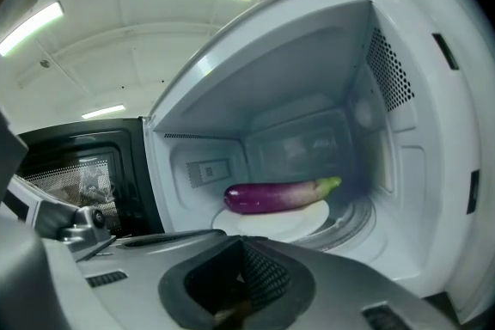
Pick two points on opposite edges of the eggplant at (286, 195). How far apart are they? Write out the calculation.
Physical size ≈ 14.7 cm
Opposite edges: (224, 200), (328, 192)
Apparent size = √((328 - 224)² + (200 - 192)²) = 104 px
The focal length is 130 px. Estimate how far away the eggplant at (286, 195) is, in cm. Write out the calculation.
Depth = focal length × physical size / apparent size = 130 × 14.7 / 104 = 18.4 cm
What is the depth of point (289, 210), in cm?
16.5
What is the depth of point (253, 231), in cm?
14.6
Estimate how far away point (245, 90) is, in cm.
14.1
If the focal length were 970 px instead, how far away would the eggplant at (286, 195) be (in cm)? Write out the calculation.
Depth = focal length × physical size / apparent size = 970 × 14.7 / 104 = 137.1 cm
